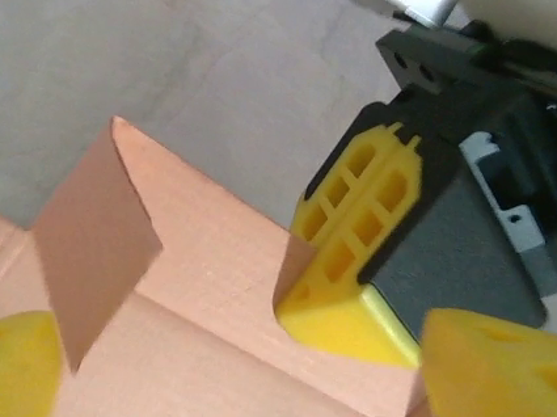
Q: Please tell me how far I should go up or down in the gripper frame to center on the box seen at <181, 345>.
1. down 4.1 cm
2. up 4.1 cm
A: 1
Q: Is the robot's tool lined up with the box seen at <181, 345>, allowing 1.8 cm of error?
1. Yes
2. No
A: 2
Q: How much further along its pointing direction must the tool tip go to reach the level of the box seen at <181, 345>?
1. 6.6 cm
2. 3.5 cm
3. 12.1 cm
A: 2
